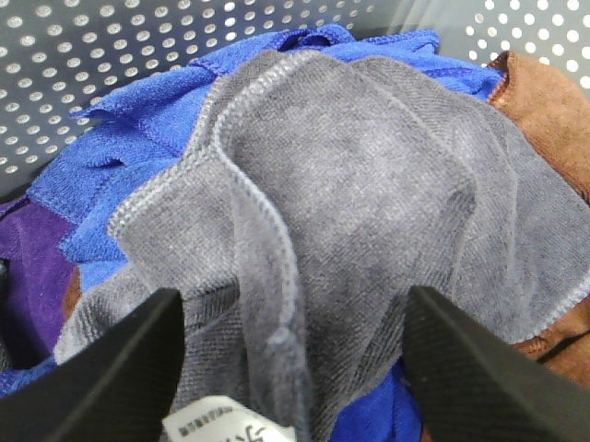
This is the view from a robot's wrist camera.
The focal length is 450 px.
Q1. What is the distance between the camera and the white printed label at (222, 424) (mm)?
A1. around 106 mm

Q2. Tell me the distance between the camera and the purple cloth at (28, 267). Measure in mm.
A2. around 222 mm

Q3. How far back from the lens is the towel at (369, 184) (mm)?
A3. around 148 mm

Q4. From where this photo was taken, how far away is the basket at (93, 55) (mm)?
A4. around 192 mm

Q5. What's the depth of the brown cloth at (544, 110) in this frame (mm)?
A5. around 212 mm

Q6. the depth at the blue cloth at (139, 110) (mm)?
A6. around 217 mm

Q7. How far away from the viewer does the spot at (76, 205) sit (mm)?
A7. around 227 mm

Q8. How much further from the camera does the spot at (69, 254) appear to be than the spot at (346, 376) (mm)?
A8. around 53 mm

